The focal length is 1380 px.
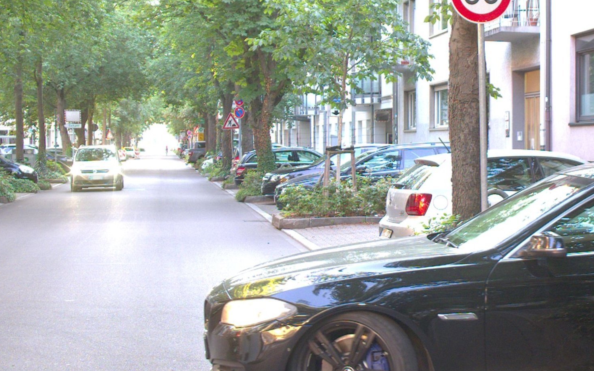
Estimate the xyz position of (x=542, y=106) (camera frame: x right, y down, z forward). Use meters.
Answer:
(6.21, -1.98, 34.69)

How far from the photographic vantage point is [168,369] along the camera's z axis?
9.52 meters

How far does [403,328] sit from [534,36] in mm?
26661

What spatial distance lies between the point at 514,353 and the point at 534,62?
27742 millimetres

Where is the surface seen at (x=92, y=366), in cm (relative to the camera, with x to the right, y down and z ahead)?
(-140, 124, 955)

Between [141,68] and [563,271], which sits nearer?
[563,271]

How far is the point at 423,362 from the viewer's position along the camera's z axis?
7414 mm

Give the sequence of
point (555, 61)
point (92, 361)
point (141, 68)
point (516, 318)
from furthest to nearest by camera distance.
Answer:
point (141, 68) → point (555, 61) → point (92, 361) → point (516, 318)

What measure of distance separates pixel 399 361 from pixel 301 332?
1.72 ft

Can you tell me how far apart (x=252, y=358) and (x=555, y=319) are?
1581 mm

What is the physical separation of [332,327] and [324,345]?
0.59 feet

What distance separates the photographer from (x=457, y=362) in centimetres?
715

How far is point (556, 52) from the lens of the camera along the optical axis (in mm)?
31865

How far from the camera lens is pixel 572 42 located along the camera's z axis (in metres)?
30.4

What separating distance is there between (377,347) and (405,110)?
50.8 metres

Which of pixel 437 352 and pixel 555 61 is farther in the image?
pixel 555 61

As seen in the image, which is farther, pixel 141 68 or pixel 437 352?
pixel 141 68

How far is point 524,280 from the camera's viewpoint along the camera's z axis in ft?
23.6

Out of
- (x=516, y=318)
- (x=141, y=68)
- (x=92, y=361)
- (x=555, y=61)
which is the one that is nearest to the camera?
(x=516, y=318)

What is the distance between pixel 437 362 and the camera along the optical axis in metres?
7.17

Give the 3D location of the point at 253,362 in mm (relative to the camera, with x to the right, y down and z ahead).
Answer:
(-224, 909, 7134)

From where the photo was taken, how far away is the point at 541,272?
7.16 metres

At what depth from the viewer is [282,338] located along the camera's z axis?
23.6 feet
